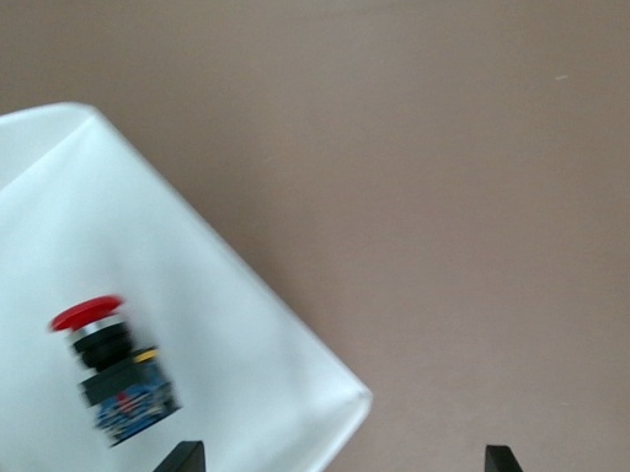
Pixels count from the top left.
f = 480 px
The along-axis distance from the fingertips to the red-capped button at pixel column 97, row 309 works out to 4.3 in.
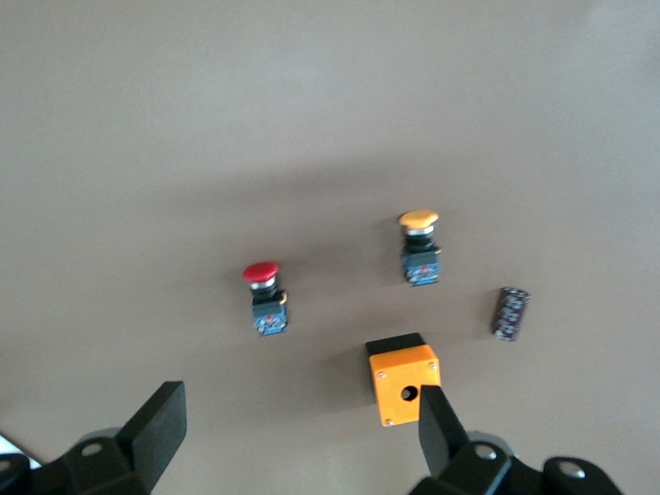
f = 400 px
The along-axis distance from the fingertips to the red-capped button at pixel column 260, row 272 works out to 10.9 in.
